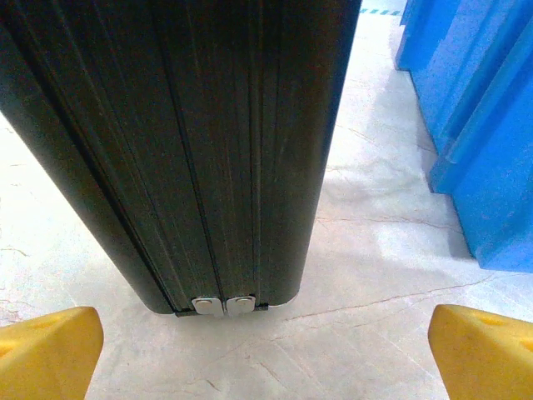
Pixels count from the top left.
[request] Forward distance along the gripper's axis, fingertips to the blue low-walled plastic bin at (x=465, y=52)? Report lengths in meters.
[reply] The blue low-walled plastic bin at (x=465, y=52): 0.118 meters.
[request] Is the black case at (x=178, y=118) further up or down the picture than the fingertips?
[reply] The black case at (x=178, y=118) is further up in the picture.
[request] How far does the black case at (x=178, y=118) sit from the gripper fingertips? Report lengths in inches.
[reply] It's 2.4 inches.
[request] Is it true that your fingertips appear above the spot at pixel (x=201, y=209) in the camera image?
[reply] No.
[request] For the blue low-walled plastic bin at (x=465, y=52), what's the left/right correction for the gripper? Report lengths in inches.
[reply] About 4.2 inches right, I think.
